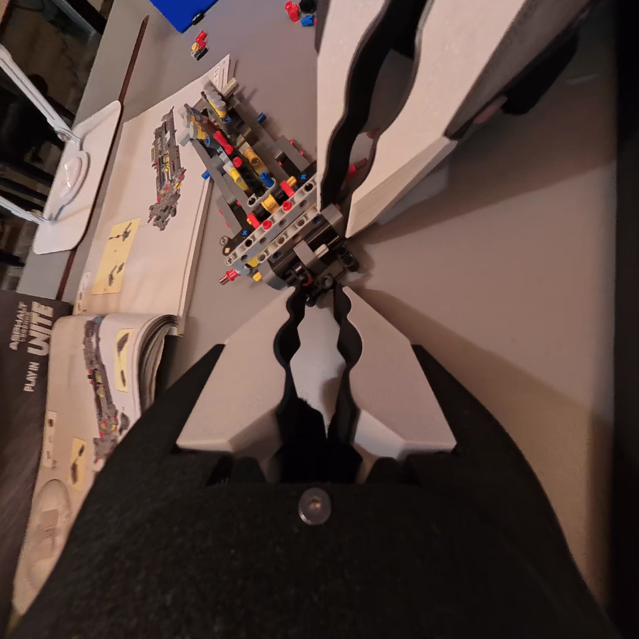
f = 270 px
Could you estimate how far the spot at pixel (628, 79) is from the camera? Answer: 10.9 centimetres
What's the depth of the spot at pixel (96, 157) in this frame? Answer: 37.3 centimetres
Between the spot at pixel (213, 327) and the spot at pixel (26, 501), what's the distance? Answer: 27.6 centimetres
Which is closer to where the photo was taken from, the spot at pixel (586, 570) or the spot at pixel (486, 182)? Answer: the spot at pixel (586, 570)
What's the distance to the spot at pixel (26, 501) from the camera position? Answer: 26.2 centimetres
